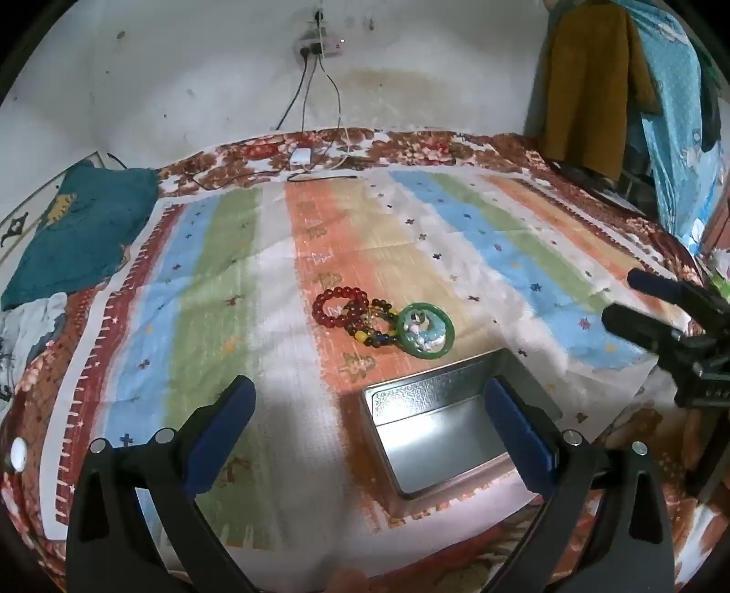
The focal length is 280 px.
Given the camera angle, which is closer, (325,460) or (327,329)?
(325,460)

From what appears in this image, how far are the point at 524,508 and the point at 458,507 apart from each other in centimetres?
5.6

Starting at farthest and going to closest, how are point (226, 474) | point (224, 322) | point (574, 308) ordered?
point (574, 308) > point (224, 322) > point (226, 474)

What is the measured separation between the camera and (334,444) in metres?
0.23

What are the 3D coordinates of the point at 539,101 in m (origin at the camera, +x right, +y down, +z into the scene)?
(0.936, -1.108, 1.041)

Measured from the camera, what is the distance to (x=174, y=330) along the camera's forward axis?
31.3 cm

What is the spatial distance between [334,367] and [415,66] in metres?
1.21

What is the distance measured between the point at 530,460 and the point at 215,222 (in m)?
0.66

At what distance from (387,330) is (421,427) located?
132 mm

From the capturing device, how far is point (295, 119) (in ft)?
2.95

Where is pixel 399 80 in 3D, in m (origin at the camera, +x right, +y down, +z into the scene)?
(0.123, -0.907, 0.887)

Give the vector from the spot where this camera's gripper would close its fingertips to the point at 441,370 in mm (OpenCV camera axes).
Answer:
(59, 22, 91)

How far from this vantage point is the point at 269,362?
0.29m

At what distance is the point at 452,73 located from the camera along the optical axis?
0.89m

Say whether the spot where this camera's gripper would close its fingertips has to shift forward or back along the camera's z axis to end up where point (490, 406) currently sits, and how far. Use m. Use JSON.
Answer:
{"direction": "back", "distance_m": 0.028}

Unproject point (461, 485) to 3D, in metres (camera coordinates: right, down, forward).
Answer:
(0.067, 0.134, 0.165)

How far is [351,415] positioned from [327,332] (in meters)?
0.11

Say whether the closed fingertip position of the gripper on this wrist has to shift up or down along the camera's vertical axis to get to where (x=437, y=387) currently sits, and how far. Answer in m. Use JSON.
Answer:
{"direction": "down", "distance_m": 0.040}

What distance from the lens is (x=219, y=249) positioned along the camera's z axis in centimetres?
46.4

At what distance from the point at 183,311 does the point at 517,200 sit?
0.87m

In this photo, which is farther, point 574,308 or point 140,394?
point 574,308

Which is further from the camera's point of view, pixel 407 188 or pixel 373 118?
pixel 373 118

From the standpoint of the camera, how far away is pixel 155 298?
35.3 cm

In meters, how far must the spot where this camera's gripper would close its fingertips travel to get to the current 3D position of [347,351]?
0.18

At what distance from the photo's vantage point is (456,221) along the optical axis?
553 millimetres

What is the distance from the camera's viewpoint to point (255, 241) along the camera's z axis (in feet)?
1.56

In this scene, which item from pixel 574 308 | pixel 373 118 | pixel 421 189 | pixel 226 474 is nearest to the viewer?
pixel 226 474
